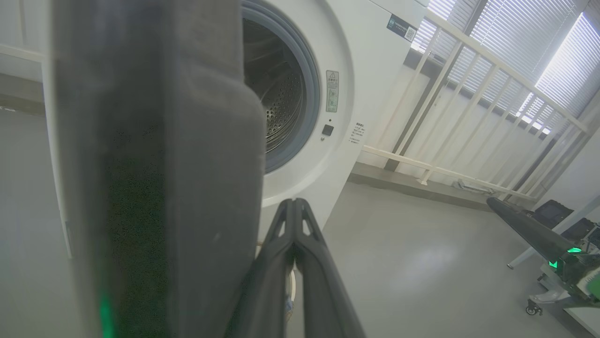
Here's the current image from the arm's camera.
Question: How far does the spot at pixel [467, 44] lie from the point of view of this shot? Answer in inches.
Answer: 46.6

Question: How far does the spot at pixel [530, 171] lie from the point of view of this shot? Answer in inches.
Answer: 69.6

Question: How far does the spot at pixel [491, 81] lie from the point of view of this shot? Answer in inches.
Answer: 53.4

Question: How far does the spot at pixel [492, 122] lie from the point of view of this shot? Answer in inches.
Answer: 58.9

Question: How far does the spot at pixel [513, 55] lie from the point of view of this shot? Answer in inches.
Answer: 54.3

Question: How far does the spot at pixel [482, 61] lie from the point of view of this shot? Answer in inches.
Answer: 50.9

